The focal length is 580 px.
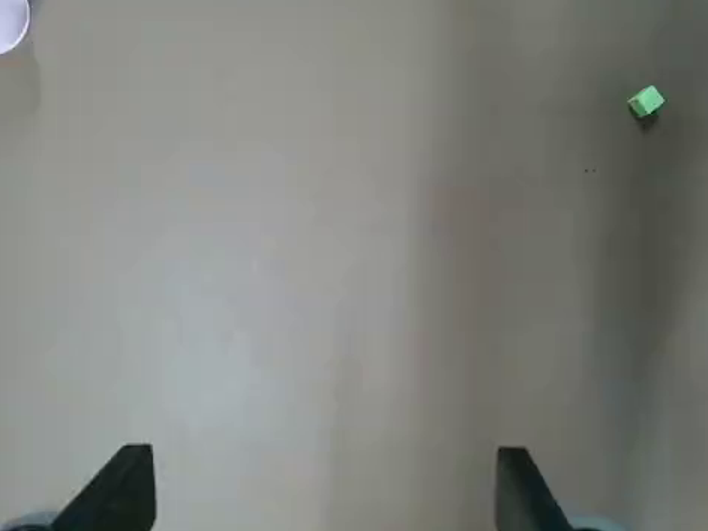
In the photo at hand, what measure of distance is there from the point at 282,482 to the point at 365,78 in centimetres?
42.6

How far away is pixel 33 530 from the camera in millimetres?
102

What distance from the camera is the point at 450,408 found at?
0.61 meters

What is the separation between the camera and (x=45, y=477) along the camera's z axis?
2.024 ft

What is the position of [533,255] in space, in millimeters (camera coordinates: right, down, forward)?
(183, -10, 594)

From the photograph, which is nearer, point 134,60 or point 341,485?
point 134,60

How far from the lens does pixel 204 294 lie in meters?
0.60

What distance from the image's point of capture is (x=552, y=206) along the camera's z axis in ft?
1.93

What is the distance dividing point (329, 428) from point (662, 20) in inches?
20.97

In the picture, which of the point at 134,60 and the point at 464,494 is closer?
the point at 134,60

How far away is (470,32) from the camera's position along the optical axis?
1.882 ft

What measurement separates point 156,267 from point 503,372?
14.72 inches

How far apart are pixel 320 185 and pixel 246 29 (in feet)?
0.56

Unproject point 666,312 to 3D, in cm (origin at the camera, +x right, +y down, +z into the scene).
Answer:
(32.7, 4.9, 60.2)

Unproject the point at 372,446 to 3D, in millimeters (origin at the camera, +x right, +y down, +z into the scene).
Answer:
(20, 191, 613)

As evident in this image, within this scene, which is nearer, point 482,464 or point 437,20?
point 437,20

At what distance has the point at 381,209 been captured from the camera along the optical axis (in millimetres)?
590

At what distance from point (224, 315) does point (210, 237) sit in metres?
0.08

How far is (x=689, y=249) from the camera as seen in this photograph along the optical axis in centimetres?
59.4

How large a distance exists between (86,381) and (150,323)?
0.308 ft

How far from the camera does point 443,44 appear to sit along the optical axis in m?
0.57
